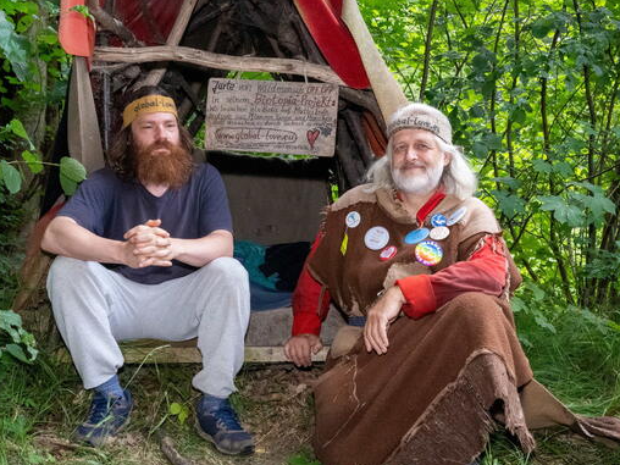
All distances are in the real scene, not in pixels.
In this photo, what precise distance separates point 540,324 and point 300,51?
1.98 meters

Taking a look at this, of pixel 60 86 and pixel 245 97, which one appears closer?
pixel 245 97

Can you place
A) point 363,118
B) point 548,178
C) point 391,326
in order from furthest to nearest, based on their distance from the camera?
1. point 548,178
2. point 363,118
3. point 391,326

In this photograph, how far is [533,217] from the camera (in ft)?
20.9

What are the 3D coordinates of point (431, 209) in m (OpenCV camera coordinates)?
(0.47, -0.09, 3.08)

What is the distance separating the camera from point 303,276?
3345 millimetres

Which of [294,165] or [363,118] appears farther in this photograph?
[294,165]

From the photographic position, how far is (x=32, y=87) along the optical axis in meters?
4.23

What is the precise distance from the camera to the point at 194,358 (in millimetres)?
3412

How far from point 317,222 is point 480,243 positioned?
9.34ft

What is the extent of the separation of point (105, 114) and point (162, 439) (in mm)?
1719

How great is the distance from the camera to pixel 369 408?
2833mm

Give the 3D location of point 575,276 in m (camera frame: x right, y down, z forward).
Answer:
(1.92, 0.31, 5.88)

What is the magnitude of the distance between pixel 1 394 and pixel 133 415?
55 cm

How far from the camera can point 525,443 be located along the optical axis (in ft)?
8.49

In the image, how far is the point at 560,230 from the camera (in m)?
5.82

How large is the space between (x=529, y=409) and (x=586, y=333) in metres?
1.53

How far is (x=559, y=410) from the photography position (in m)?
2.79

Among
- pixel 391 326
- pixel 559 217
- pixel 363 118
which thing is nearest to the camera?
pixel 391 326

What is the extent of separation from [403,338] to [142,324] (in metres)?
1.14

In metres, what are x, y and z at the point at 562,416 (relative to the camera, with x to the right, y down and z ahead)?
(0.86, 0.62, 2.79)

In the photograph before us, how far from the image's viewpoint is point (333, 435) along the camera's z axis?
116 inches

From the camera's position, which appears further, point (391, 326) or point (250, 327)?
point (250, 327)
